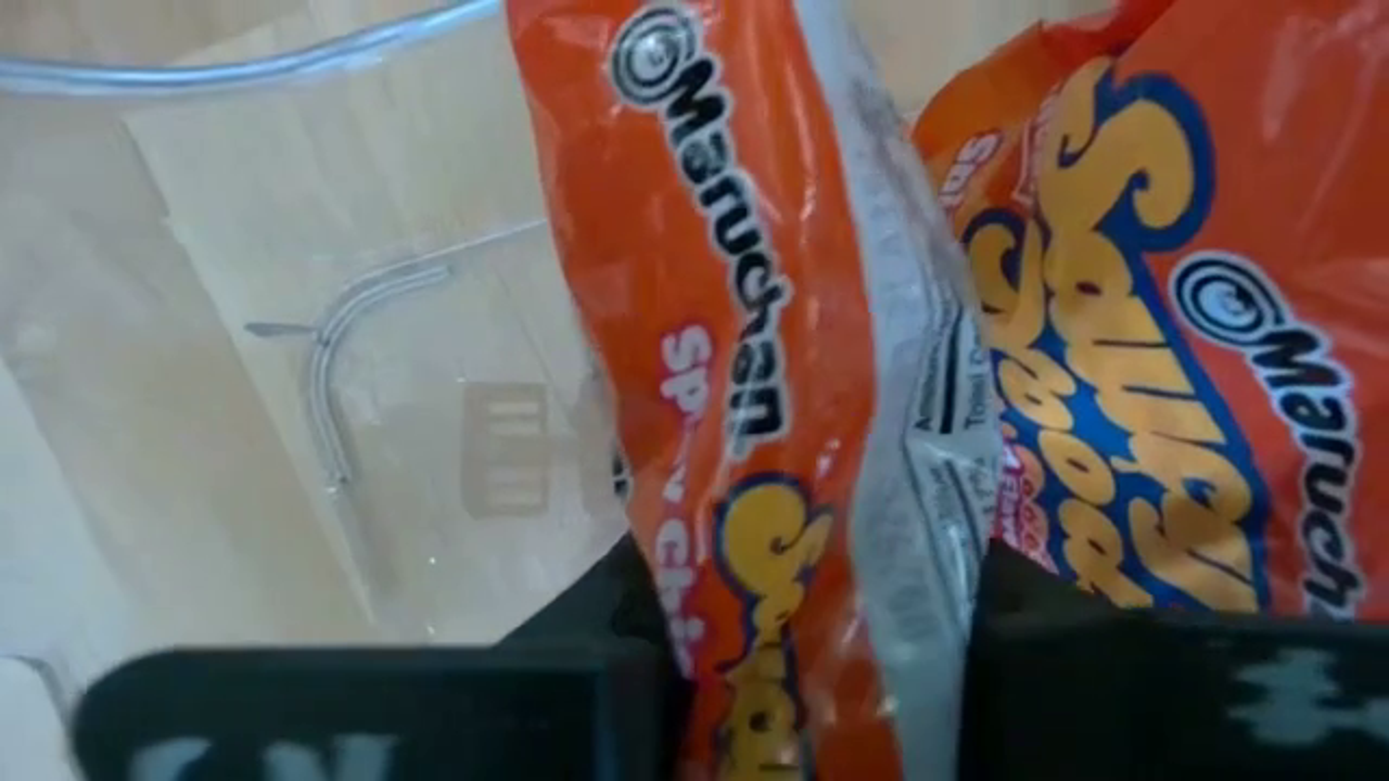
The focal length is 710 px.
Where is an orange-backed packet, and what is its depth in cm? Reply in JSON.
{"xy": [765, 261], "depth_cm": 6.0}
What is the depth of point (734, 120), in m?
0.061
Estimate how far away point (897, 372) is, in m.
0.061
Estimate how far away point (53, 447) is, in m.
0.158
